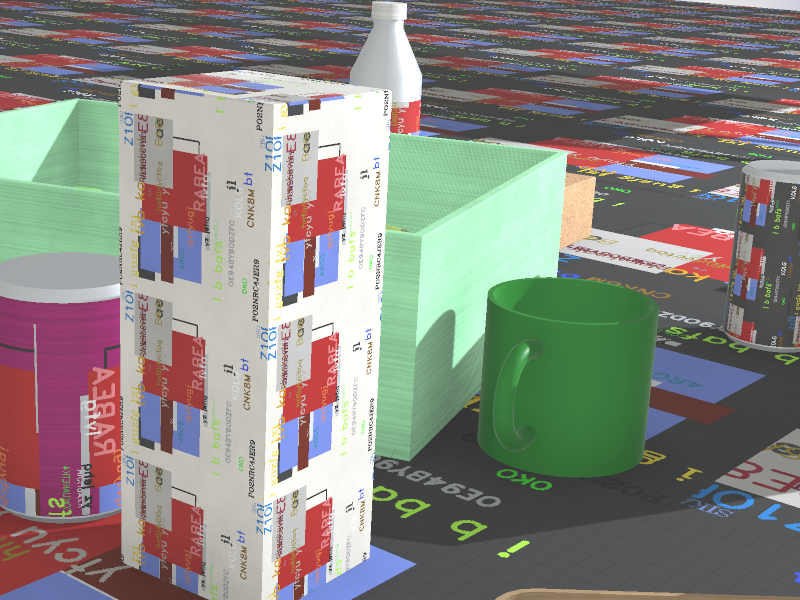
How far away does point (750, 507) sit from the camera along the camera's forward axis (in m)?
0.665

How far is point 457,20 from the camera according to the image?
148.44 inches

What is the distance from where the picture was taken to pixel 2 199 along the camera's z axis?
2.462 feet

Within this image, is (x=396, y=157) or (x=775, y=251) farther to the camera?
(x=396, y=157)

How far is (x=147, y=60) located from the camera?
2420 millimetres

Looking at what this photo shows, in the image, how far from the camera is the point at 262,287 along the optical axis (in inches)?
19.55

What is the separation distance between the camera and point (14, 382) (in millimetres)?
590

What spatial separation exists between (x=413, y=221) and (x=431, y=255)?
30.3 centimetres

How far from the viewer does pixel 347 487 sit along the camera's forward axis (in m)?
0.564

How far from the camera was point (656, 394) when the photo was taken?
0.819 m

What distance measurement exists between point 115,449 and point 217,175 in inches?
6.62

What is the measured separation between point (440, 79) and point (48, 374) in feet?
6.048

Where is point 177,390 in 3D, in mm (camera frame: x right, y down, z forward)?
(-88, 36, 534)

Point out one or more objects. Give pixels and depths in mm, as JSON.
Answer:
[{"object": "mug", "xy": [566, 376], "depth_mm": 675}]

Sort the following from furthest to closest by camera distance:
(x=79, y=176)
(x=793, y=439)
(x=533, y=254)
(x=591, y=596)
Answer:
(x=79, y=176)
(x=533, y=254)
(x=793, y=439)
(x=591, y=596)

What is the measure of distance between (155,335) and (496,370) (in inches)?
8.70

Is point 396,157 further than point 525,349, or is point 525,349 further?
point 396,157

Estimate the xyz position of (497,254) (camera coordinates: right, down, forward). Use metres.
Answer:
(0.058, -0.027, 0.803)
